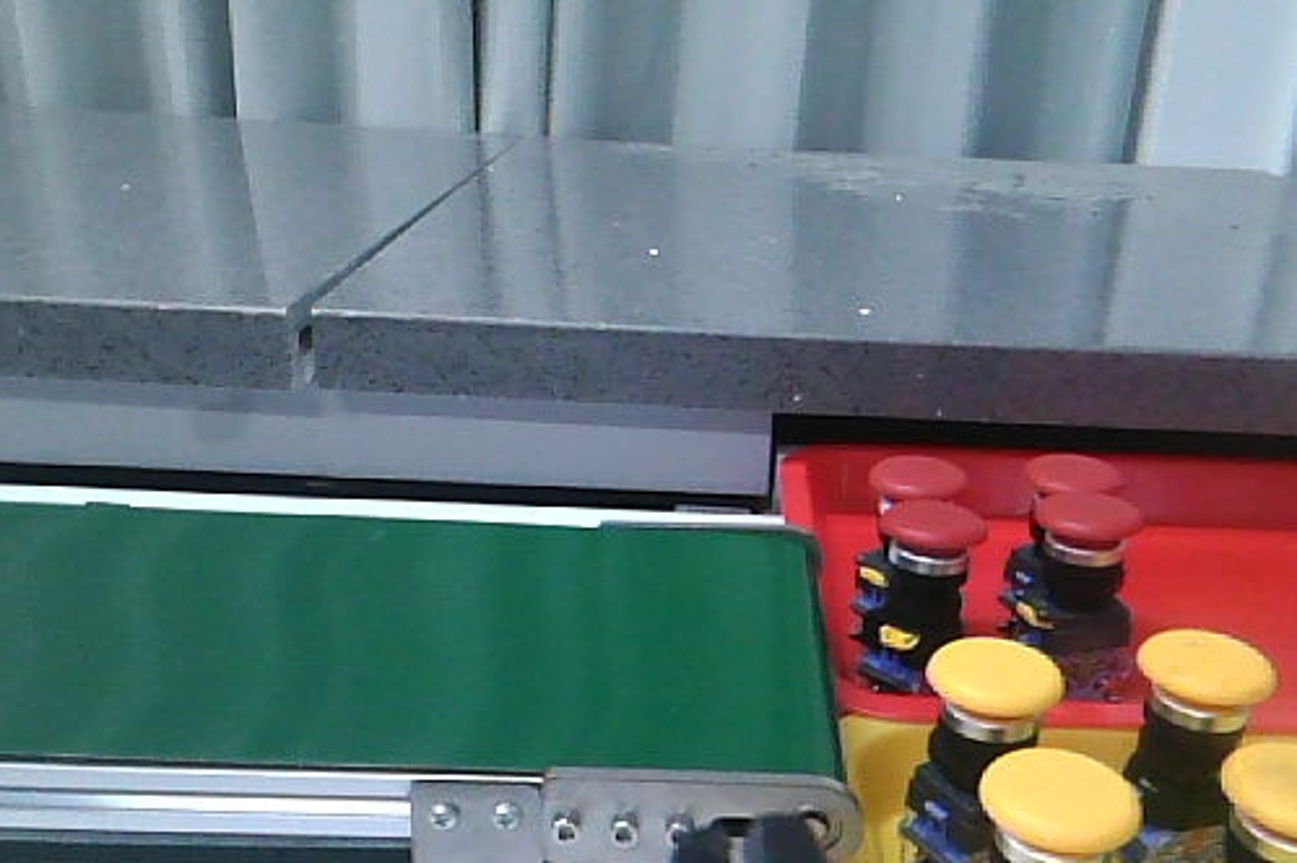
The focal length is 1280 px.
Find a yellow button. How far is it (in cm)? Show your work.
Location: (1059, 799)
Edge pixels: (982, 789), (1138, 815)
Apparent size = √((1138 − 982)² + (815 − 789)²) = 158 px
Physical size ≈ 3.7 cm
Distance from the camera = focal length × physical size / apparent size = 1280 × 3.7 / 158 = 30.0 cm
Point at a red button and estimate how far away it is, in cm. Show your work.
Location: (931, 526)
Edge pixels: (879, 527), (986, 527)
Apparent size = 986 − 879 = 107 px
Physical size ≈ 3.8 cm
Distance from the camera = focal length × physical size / apparent size = 1280 × 3.8 / 107 = 45.5 cm
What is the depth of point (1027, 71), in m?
1.179
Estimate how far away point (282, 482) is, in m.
0.651
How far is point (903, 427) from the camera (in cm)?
63.4
